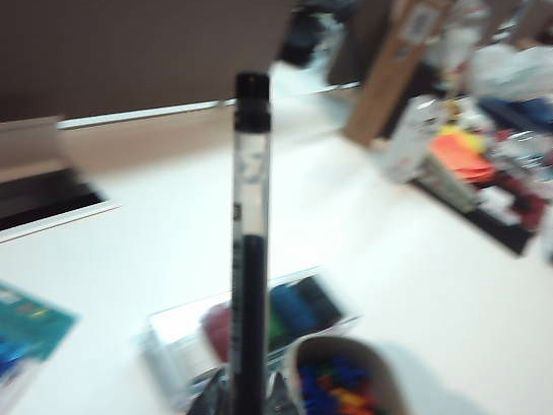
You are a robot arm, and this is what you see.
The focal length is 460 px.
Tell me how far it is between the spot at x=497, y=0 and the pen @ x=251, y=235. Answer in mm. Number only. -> 1683
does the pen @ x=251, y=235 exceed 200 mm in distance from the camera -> No.
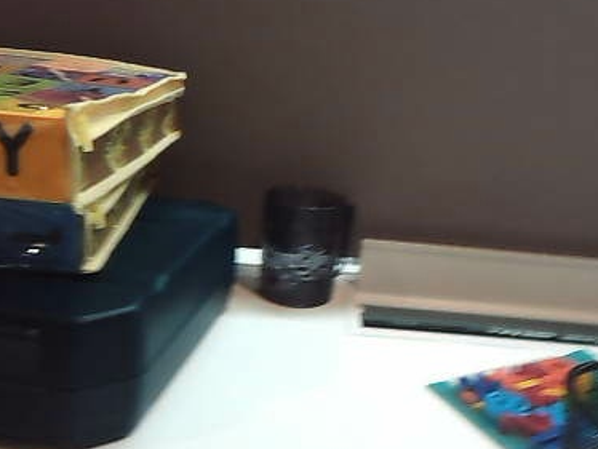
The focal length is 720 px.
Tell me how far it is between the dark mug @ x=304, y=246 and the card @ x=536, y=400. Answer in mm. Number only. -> 251
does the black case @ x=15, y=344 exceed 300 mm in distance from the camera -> Yes.
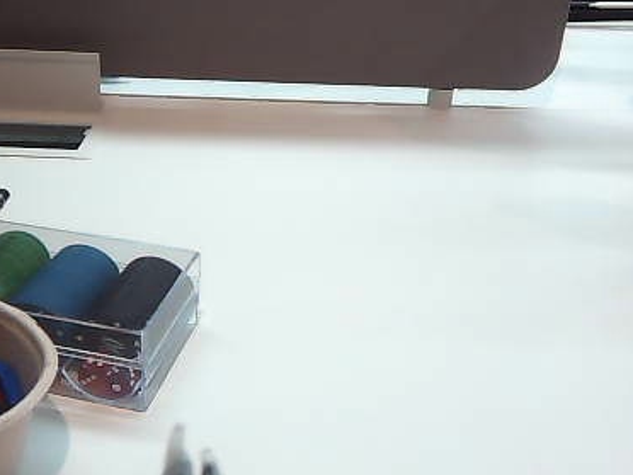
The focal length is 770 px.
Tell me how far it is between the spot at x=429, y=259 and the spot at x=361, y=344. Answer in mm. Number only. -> 102
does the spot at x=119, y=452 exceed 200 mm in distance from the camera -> Yes.
